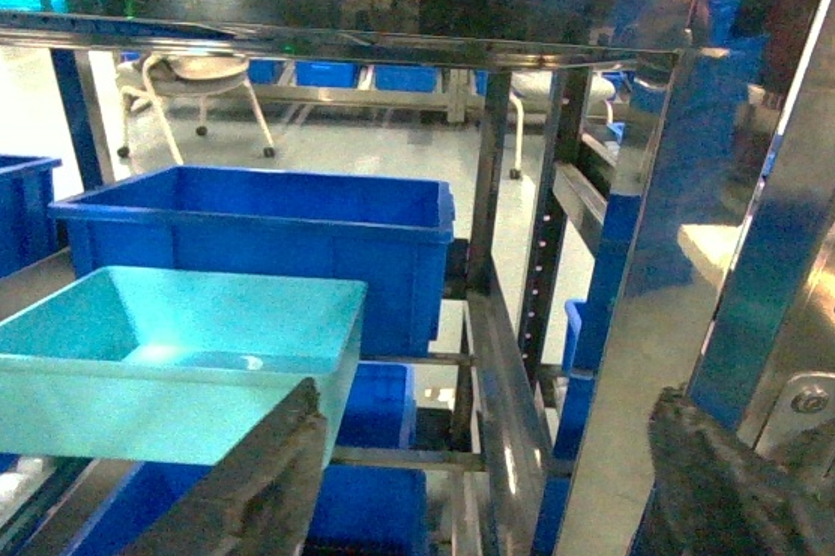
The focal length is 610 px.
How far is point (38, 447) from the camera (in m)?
0.52
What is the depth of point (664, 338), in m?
0.21
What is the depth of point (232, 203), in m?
1.01
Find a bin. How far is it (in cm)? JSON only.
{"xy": [260, 203], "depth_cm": 101.3}
